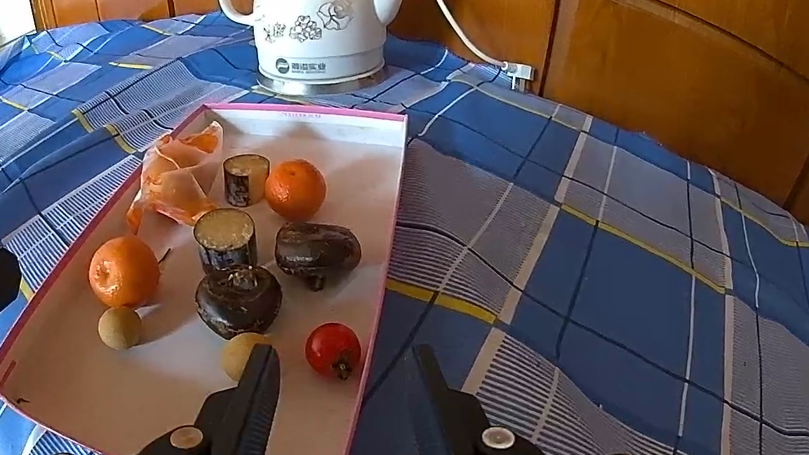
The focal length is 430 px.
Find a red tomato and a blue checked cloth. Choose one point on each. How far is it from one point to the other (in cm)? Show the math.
Red tomato: at (332, 350), depth ≈ 18.9 cm
Blue checked cloth: at (617, 296), depth ≈ 24.5 cm
Offset in the image plane ≈ 18.9 cm
Depth offset = 24.5 − 18.9 = 5.6 cm
Total distance = √(offset in the image plane² + depth offset²) = √(18.9² + 5.6²) = 19.7 cm
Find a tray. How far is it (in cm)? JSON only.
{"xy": [110, 401], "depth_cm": 18.7}
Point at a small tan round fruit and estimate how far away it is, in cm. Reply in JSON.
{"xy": [122, 328], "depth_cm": 19.9}
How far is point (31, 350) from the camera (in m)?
0.191
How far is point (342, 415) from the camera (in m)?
0.186
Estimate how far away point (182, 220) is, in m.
0.263
